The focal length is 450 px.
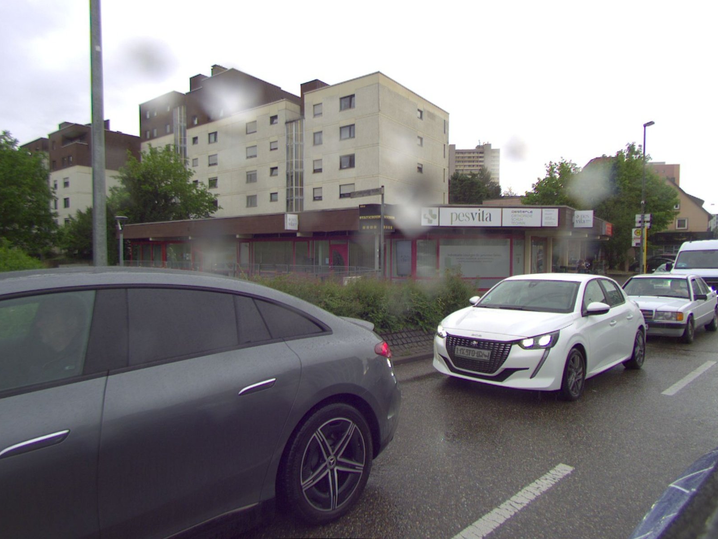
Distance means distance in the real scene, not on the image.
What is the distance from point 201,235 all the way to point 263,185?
1937cm

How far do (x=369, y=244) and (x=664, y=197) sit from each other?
109ft

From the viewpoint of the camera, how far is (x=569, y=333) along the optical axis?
5.26 meters

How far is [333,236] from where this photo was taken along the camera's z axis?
24472 mm

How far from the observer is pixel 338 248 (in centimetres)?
2428

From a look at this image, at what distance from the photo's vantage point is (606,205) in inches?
1610

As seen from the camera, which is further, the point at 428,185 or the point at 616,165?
the point at 428,185

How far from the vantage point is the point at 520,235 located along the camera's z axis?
23429 millimetres

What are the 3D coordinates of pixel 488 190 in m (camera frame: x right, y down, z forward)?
(21.70, -12.86, 77.00)

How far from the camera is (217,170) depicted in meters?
53.6

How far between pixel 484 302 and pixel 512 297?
121 cm

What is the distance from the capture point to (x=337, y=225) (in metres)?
22.8

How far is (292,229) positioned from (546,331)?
20486 mm

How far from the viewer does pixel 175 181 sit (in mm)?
40215

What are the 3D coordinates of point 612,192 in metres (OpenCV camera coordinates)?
(22.92, -6.76, 42.28)

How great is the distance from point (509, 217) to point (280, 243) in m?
13.2

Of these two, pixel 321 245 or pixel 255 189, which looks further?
pixel 255 189

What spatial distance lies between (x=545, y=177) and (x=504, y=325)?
141 ft

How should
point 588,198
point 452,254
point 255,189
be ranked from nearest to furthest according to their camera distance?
point 452,254 → point 588,198 → point 255,189

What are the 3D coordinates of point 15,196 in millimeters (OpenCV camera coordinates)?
(-27320, -5611, 33467)

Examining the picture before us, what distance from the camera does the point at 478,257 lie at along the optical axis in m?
22.3

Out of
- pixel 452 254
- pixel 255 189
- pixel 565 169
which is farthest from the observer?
pixel 255 189

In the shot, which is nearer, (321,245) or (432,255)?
(432,255)
